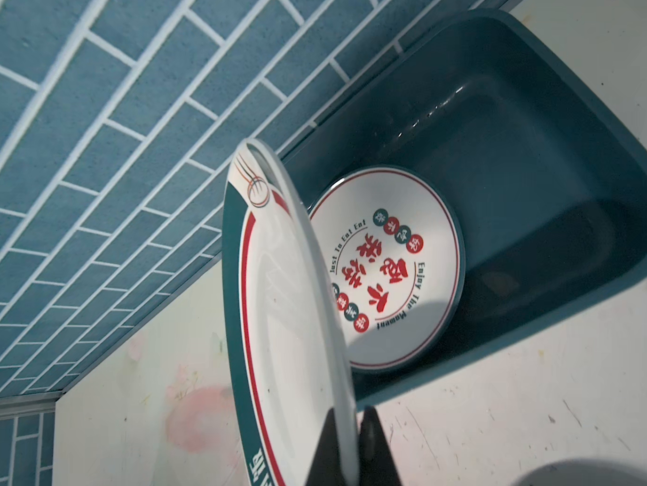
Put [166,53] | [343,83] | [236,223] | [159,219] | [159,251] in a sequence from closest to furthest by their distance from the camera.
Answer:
[236,223] → [166,53] → [343,83] → [159,219] → [159,251]

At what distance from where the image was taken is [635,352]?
0.213 metres

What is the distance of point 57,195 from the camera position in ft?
1.192

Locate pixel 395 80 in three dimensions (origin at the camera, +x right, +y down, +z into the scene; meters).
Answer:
(0.073, -0.150, 0.309)

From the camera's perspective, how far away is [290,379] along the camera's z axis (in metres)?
0.178

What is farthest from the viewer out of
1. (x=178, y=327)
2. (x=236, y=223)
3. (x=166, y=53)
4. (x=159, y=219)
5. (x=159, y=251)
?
(x=178, y=327)

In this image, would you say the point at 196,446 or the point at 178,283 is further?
the point at 178,283

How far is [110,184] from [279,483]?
0.346m

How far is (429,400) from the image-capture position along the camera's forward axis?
11.37 inches

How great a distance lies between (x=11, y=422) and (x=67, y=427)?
0.136 m

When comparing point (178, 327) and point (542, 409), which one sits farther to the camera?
point (178, 327)

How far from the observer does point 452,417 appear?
27.5cm

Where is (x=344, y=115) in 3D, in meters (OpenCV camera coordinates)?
(0.024, -0.124, 0.331)

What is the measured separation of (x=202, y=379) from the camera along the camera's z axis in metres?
0.477

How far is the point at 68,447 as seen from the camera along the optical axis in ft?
2.171

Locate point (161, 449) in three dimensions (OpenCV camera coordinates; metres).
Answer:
(-0.241, 0.290, 0.498)

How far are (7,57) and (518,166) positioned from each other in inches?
16.64

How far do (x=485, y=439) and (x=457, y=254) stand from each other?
146 mm

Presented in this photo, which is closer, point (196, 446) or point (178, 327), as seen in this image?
point (196, 446)

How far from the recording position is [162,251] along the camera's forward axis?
0.499m

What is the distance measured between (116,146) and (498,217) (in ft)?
1.259

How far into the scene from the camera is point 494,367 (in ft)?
0.865

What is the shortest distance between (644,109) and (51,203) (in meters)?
0.575
